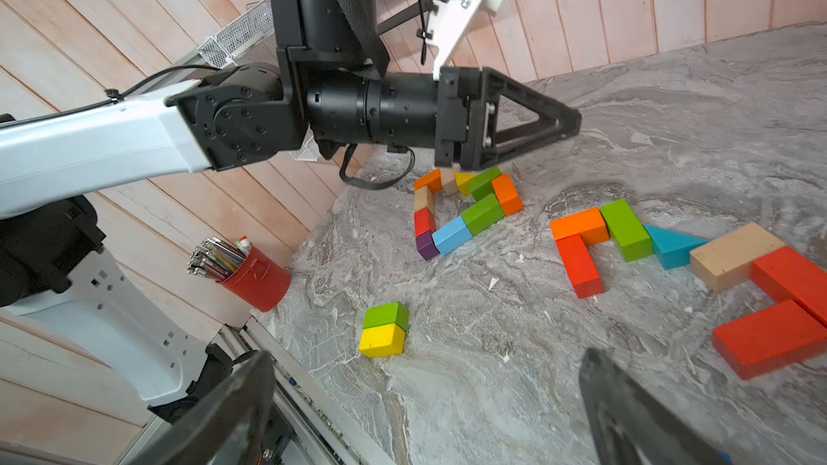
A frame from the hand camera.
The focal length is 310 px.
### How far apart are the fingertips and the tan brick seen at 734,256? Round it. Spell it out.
thirty-four centimetres

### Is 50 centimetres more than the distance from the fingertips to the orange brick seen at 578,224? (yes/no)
yes

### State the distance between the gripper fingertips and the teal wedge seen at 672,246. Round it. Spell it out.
thirty-three centimetres

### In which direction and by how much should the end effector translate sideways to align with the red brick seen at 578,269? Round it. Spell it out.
sixteen centimetres right

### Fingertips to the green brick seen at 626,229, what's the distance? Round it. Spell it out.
thirty-four centimetres

